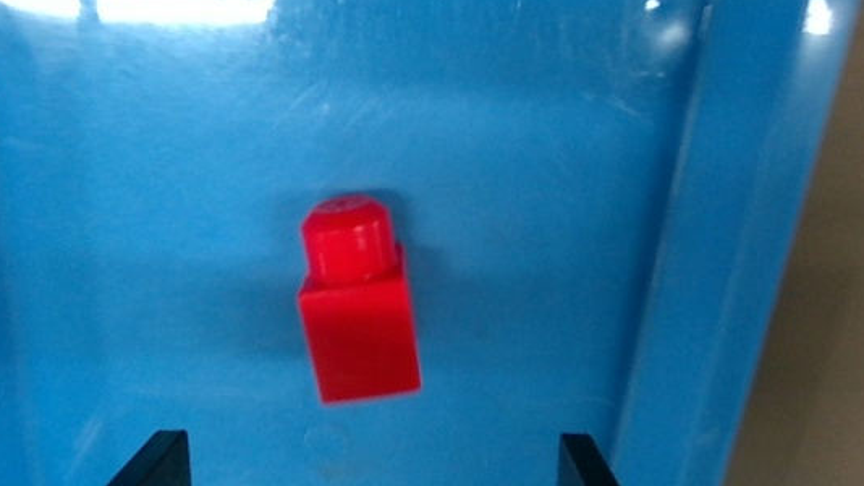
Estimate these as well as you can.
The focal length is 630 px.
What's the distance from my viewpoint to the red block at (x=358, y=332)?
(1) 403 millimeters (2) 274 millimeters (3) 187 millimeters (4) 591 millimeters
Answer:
(3) 187 millimeters
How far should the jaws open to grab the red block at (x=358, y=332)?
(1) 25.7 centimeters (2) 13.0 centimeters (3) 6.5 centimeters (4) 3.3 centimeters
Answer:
(4) 3.3 centimeters
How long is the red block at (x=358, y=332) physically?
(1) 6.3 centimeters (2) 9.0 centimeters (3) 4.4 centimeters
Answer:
(1) 6.3 centimeters
